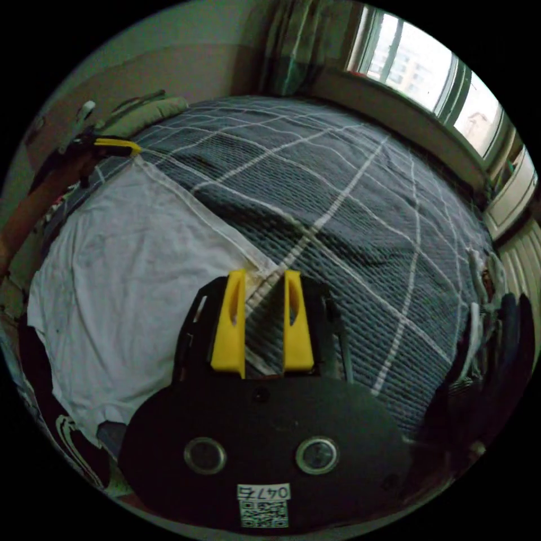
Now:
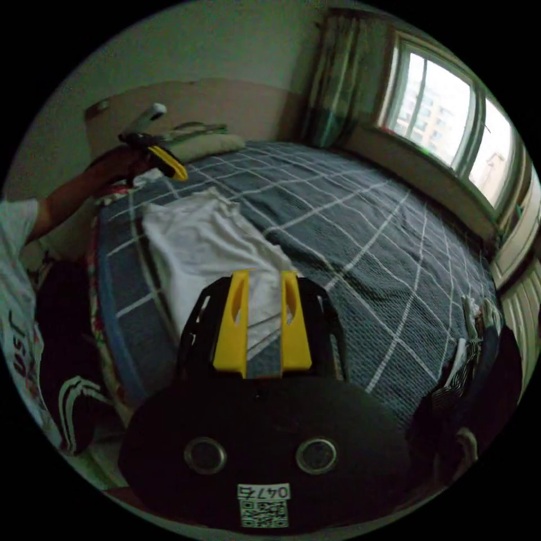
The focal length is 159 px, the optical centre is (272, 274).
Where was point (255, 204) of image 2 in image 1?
[186, 160]
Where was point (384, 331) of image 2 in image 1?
[385, 312]
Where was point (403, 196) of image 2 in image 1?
[383, 138]
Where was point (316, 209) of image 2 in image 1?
[271, 150]
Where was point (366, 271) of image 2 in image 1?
[351, 224]
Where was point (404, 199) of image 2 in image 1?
[385, 140]
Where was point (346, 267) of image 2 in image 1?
[319, 221]
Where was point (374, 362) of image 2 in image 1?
[374, 363]
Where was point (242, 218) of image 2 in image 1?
[165, 183]
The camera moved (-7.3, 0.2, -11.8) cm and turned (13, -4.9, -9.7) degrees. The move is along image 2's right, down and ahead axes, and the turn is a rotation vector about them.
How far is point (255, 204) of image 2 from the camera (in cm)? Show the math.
In image 1: (186, 160)
Lens distortion: too large to triangulate
Estimated depth ≈ 45.1 cm
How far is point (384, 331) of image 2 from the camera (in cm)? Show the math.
In image 1: (385, 312)
Lens distortion: too large to triangulate
Estimated depth ≈ 27.4 cm
